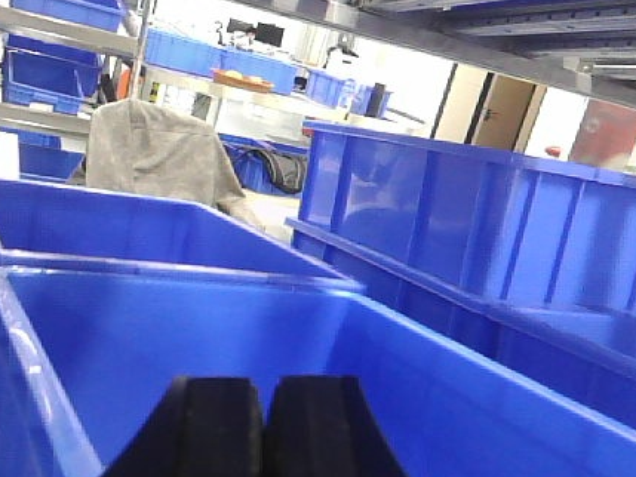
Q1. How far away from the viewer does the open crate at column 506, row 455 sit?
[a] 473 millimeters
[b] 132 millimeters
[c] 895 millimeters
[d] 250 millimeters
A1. [a] 473 millimeters

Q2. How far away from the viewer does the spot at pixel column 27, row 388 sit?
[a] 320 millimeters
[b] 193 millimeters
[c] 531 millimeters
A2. [a] 320 millimeters

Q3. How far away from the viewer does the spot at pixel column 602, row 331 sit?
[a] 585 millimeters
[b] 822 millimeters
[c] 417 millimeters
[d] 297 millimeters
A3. [b] 822 millimeters

